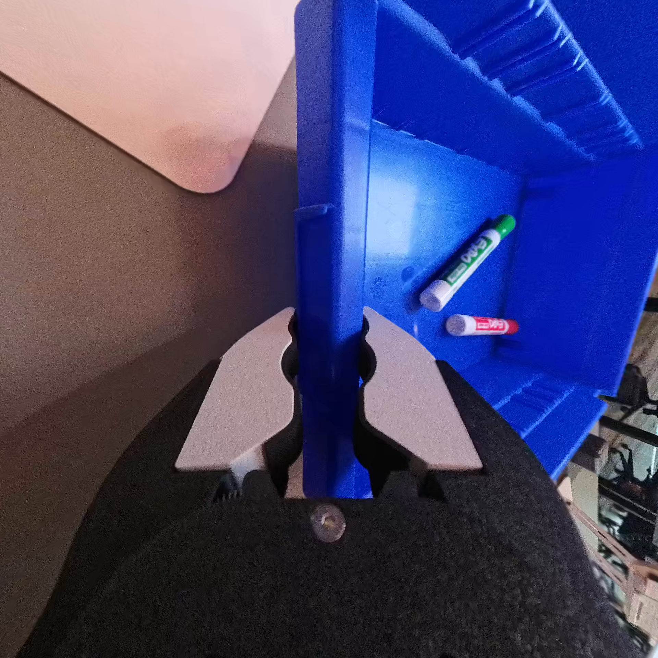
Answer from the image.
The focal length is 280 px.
Distance to the red-capped white marker located at (480, 325) exceeds distance to the spot at (239, 79) by how much?
3.8 inches
what depth is the green-capped white marker located at (466, 263) at
8.4 inches
From the camera, how far is the tabletop located at (124, 284)?
5.6 inches
How far is the spot at (596, 179) from me, looking through this camera?
9.2 inches
How far apart are the tabletop located at (124, 284) and the red-capped white marker located at (480, 325) in real space, point to point?
10.2 inches
distance the green-capped white marker located at (466, 263) and the spot at (369, 47)
6.4 inches
How much further away from here is the spot at (652, 524) than the spot at (636, 104)?
88.5 inches
